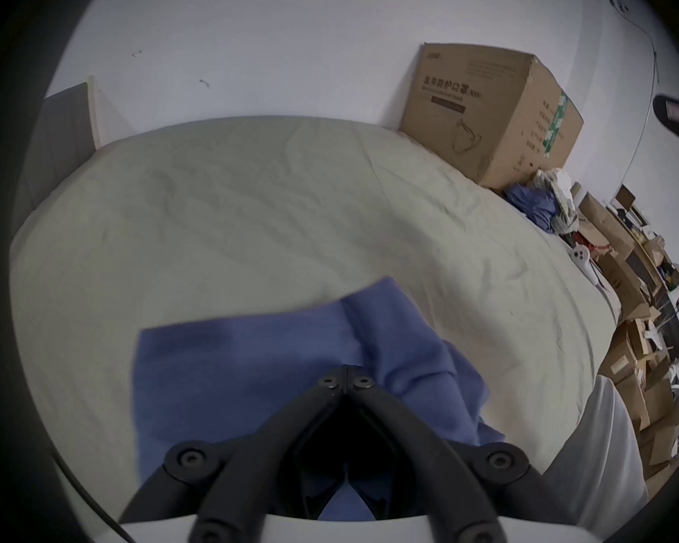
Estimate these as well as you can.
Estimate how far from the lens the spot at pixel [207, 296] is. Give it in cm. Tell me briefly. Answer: About 18.8 cm from the camera.
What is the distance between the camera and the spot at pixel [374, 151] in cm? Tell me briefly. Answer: Around 56.3 cm.
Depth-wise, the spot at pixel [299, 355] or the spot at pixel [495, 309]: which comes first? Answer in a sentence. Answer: The spot at pixel [299, 355] is closer to the camera.
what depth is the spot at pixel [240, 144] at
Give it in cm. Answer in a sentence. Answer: It's about 46.7 cm away.
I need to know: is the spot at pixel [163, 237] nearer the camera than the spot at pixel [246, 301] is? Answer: no
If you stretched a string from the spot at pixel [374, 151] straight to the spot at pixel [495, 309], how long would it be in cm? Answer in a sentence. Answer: The distance is about 51.4 cm.
